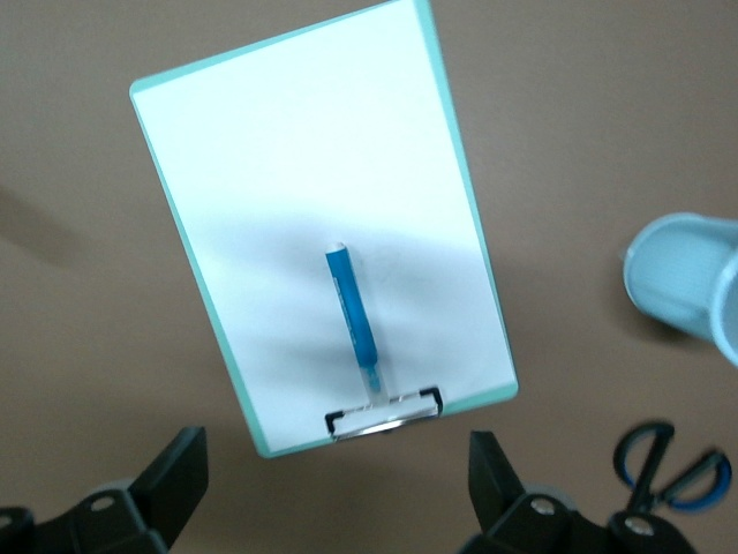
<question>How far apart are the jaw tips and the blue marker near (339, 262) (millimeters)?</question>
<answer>180 mm</answer>
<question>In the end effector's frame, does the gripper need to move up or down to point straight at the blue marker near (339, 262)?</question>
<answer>up</answer>
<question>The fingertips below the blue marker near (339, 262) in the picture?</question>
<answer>yes</answer>
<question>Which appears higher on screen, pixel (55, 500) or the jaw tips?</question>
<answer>the jaw tips</answer>
